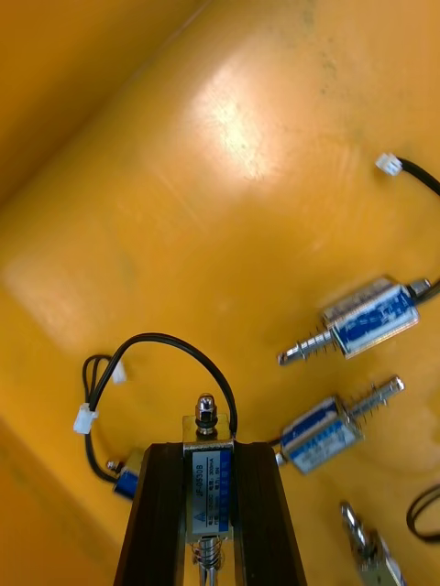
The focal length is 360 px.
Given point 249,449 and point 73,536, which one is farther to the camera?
point 73,536

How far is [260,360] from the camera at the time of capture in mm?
150

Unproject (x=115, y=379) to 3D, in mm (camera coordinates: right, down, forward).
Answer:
(-43, 42, 160)

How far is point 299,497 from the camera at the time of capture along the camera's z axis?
162mm

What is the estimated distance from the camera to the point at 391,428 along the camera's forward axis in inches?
5.88

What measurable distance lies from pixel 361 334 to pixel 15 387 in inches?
6.04

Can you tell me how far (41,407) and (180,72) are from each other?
156 mm

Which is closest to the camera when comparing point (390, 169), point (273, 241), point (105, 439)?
point (390, 169)

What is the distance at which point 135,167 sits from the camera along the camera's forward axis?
0.456 ft

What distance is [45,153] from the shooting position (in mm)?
137

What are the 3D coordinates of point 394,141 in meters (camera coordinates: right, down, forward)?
(0.065, -0.051, 0.127)

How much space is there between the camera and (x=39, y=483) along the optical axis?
16.9cm

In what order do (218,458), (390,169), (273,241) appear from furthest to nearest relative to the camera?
(273,241)
(390,169)
(218,458)

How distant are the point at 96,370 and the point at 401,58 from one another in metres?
0.168

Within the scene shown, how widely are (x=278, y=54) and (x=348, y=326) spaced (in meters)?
0.100

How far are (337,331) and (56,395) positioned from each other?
0.416ft

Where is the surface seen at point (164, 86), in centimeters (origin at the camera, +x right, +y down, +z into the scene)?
(-1.7, -7.3, 13.2)

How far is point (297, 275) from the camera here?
0.141 metres

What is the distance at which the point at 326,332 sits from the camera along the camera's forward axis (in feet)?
0.444

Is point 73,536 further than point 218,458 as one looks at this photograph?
Yes

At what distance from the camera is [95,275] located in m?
0.150

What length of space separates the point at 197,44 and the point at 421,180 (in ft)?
0.308

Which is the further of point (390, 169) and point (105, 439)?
point (105, 439)
